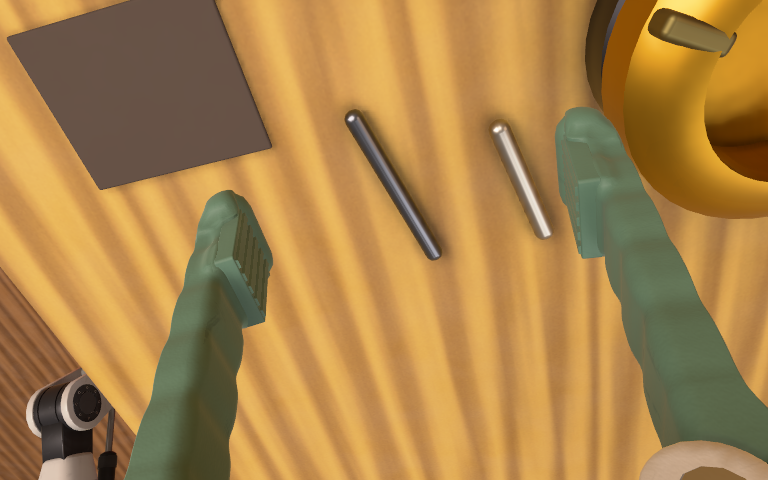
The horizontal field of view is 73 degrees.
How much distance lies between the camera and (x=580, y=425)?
0.431 meters

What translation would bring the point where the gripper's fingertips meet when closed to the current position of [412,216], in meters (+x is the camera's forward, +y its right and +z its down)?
(0.134, 0.010, 0.001)

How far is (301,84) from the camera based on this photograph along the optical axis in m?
0.279

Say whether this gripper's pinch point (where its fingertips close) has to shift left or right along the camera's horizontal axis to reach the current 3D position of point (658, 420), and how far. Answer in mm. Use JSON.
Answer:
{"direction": "right", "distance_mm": 41}

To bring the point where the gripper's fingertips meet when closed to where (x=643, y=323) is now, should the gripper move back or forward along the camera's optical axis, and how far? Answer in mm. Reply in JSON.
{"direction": "back", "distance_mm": 79}

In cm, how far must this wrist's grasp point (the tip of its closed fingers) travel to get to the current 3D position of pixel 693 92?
11.8

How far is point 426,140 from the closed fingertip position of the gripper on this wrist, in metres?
0.128

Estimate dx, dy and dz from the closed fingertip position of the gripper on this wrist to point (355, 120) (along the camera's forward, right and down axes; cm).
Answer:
(10.3, -2.2, -4.9)

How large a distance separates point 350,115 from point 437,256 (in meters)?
0.104

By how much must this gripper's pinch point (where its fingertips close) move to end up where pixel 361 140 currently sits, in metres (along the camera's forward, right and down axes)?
(0.109, -0.019, -0.039)

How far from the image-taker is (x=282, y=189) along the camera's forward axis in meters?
0.313

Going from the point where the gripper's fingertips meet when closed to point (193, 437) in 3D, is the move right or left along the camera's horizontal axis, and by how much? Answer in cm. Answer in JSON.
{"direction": "left", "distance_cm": 4.3}

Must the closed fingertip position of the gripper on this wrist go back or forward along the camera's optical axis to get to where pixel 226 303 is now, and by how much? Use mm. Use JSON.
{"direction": "back", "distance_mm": 34}

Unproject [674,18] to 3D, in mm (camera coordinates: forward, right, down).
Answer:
(181, 101, -77)

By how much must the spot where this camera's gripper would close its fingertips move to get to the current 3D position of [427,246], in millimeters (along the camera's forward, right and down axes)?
(146, 20, 19)

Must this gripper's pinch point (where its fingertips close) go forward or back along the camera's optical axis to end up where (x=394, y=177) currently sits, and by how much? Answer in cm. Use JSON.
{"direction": "forward", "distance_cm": 12.2}

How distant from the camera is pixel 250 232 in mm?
170

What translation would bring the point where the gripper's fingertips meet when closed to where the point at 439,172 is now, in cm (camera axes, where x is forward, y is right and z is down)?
(13.1, 2.6, -2.5)
